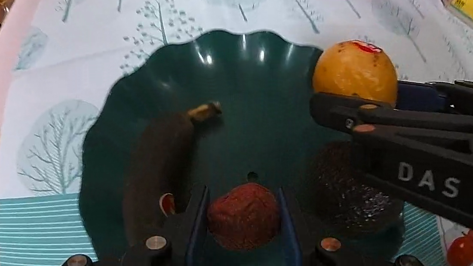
Q: In the photo, does the dark avocado lie right or left of the rough reddish-brown fruit near (244, 217)?
A: Right.
Q: Which side of the blackened banana is the dark avocado on in the image, left or right?
A: Right.
Q: In the image, should the blackened banana move up or down to reach the rough reddish-brown fruit near (244, 217)?
A: Down.
Q: Is the rough reddish-brown fruit near (244, 217) too wide to fit between gripper fingers that open to 1.7 centimetres? Return a boolean.
A: True
